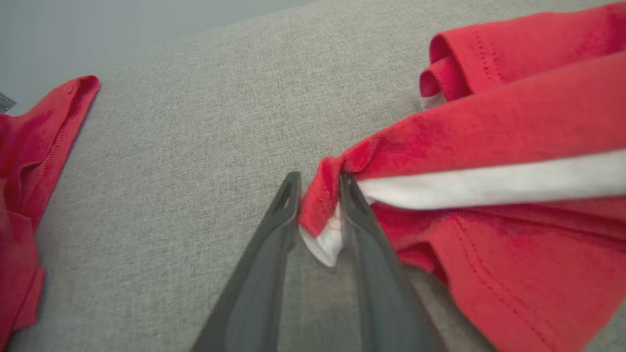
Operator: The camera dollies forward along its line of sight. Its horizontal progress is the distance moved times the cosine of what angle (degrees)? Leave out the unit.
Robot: 59
